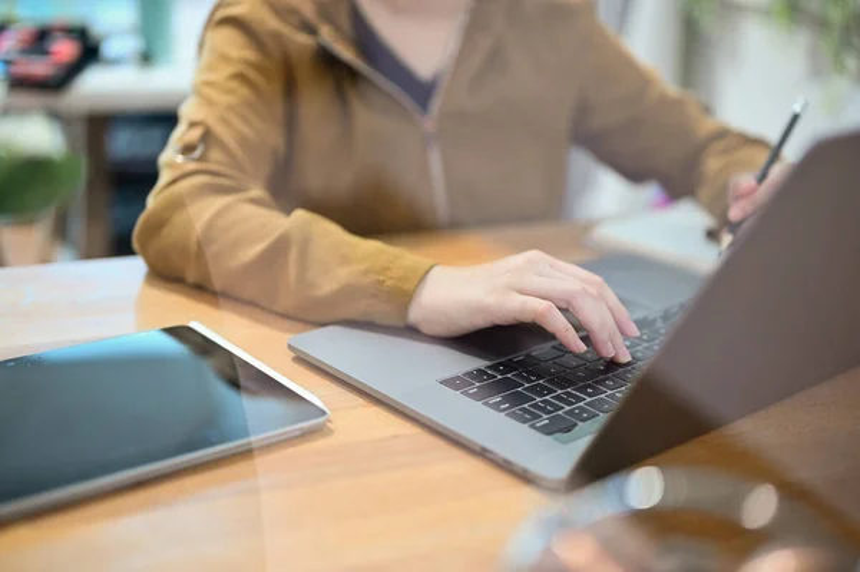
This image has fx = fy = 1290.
more distant: the jacket zipper or the keyboard key at (492, 389):
jacket zipper
true length of the keyboard key at (492, 389) (centimeters):
4.3
straight-line distance the jacket zipper at (417, 113) to the keyboard key at (492, 389) (centimeters):
49.8
